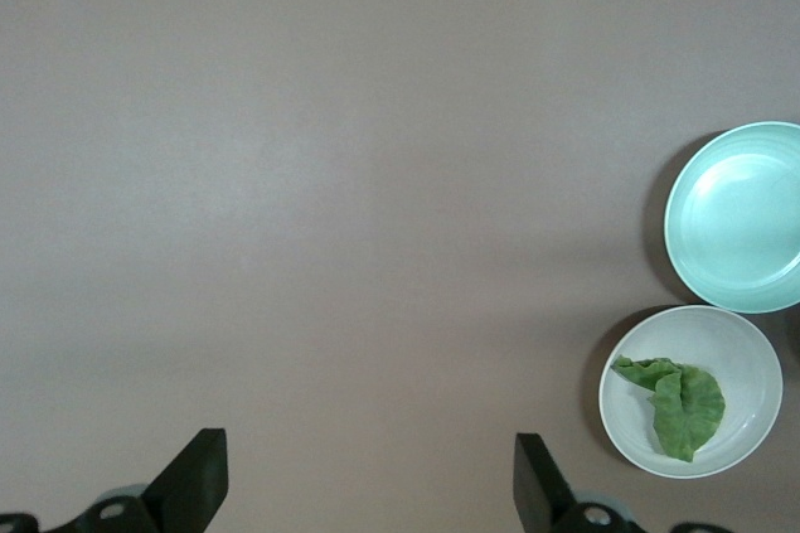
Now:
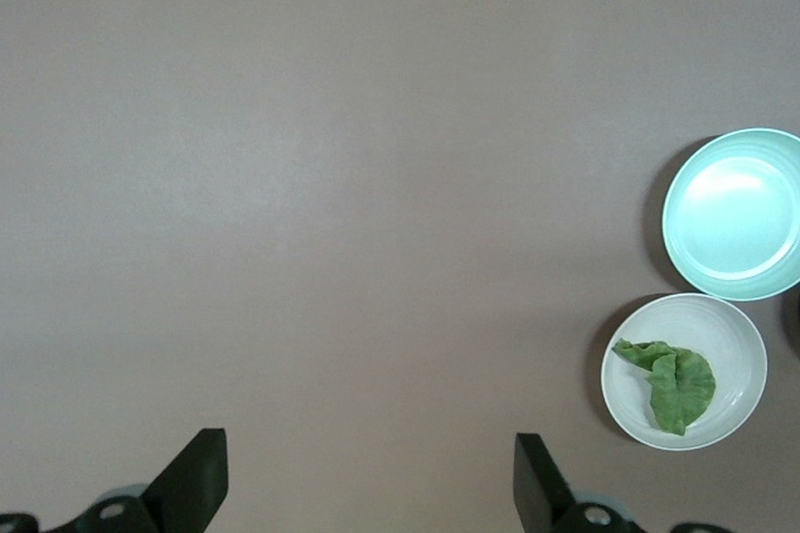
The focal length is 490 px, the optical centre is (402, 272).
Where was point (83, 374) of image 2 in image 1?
[30, 401]
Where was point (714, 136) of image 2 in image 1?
[721, 131]
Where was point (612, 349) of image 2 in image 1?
[611, 367]
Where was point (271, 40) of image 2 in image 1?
[229, 32]
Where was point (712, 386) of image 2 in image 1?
[721, 406]
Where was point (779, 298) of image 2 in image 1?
[793, 310]
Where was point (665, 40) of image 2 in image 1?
[665, 26]
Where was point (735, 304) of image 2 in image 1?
[746, 317]
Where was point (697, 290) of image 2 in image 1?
[703, 302]
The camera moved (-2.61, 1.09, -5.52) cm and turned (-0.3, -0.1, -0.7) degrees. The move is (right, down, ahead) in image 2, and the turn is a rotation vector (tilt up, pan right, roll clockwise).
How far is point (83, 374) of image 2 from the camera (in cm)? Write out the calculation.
Same point in image 1: (30, 401)
Lens distortion: small
Without the rotation = (30, 401) rotated by (0.3, 0.1, 0.7) degrees = (30, 394)
Shift in x = 30 - 83 = -53 px
Pixels from centre = 30 - 402 = -372 px
Depth = (focal length * move right - pixels from centre * move ahead) / shift = (490 * (-2.61) - (-372) * (-5.52)) / (-53) = (-1278.9 - 2053.44) / (-53) = -3332.34 / (-53) = 62.9 cm
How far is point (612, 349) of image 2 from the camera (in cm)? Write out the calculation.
Same point in image 1: (611, 367)
Lens distortion: small
Without the rotation = (611, 367) rotated by (0.3, 0.1, 0.7) degrees = (611, 367)
Shift in y = 367 - 349 = 18 px
Pixels from centre = 367 - 272 = 95 px
Depth = (focal length * move down - pixels from centre * move ahead) / shift = (490 * 1.09 - 95 * (-5.52)) / 18 = (534.1 - (-524.4)) / 18 = 1058.5 / 18 = 58.8 cm
